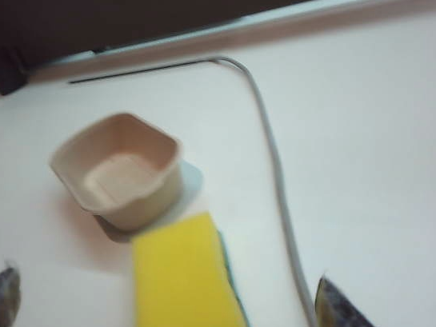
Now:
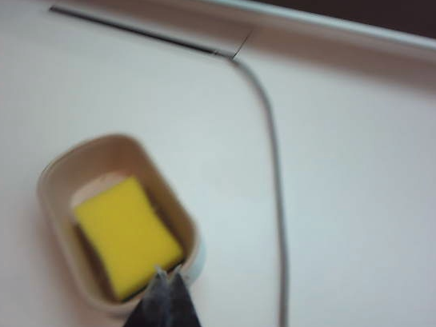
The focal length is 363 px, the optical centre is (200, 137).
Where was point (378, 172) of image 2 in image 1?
[352, 80]
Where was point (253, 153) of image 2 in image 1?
[238, 106]
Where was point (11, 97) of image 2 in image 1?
[39, 140]
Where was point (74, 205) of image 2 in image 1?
[87, 182]
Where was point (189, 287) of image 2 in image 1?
[189, 204]
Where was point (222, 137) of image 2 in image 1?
[211, 106]
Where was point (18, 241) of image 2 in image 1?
[43, 220]
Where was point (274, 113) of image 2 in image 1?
[253, 77]
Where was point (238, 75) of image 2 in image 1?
[220, 67]
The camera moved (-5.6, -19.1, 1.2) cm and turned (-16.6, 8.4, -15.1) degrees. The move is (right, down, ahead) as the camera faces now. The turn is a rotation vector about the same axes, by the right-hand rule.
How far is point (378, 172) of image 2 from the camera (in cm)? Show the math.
In image 1: (352, 80)
Lens distortion: small
With the camera's turn undone = (352, 80) rotated by (16.6, -8.4, 15.1) degrees = (325, 9)
Disparity in y = 9 − 172 = -163 px
Pixels from centre = 9 − 137 = -128 px
Depth = (focal length × move down − pixels from centre × move ahead) ÷ disparity = (363 × (-19.1) − (-128) × 1.2) ÷ (-163) = (-6933.3 − (-153.6)) ÷ (-163) = -6779.7 ÷ (-163) = 41.6 cm
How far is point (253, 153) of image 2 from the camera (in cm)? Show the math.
In image 1: (238, 106)
Lens distortion: small
With the camera's turn undone = (238, 106) rotated by (16.6, -8.4, 15.1) degrees = (207, 1)
Disparity in y = 1 − 153 = -152 px
Pixels from centre = 1 − 137 = -136 px
Depth = (focal length × move down − pixels from centre × move ahead) ÷ disparity = (363 × (-19.1) − (-136) × 1.2) ÷ (-152) = (-6933.3 − (-163.2)) ÷ (-152) = -6770.1 ÷ (-152) = 44.5 cm
